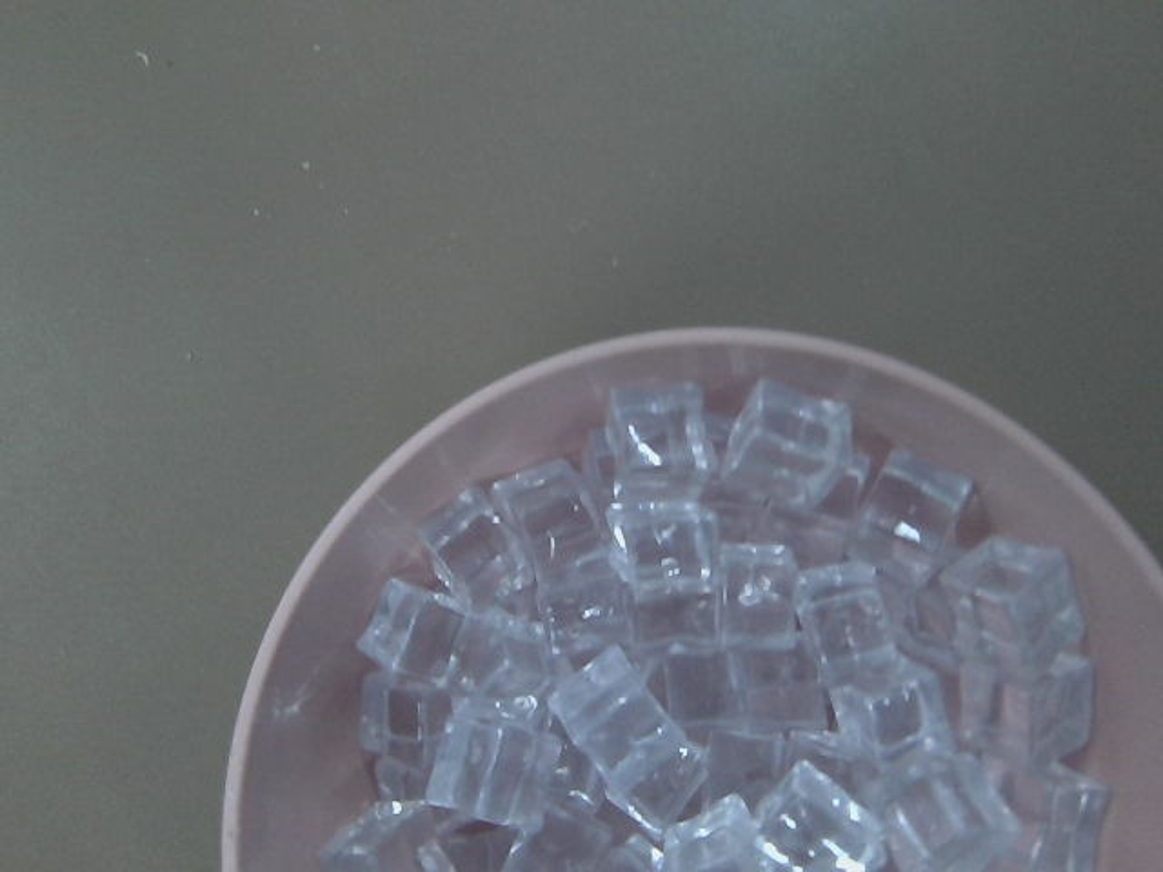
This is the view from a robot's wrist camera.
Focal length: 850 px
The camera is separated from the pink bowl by 18.8 centimeters.
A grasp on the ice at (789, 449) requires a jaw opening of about 2.7 centimeters.
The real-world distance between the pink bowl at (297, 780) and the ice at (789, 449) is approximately 13.4 centimeters.
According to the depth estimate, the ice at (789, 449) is 19.8 centimeters from the camera.
